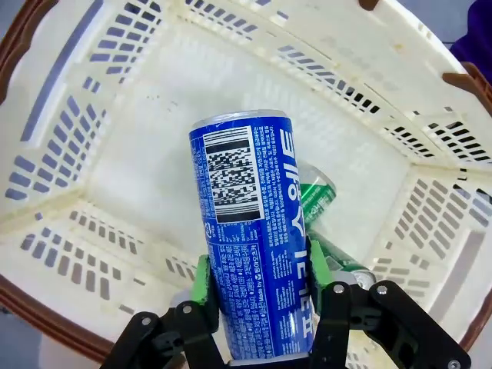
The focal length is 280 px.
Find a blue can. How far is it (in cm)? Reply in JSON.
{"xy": [243, 154], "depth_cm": 11.2}
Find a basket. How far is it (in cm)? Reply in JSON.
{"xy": [108, 81], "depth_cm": 21.2}
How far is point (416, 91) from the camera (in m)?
0.184
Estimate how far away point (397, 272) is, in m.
0.292
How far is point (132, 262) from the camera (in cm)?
22.1
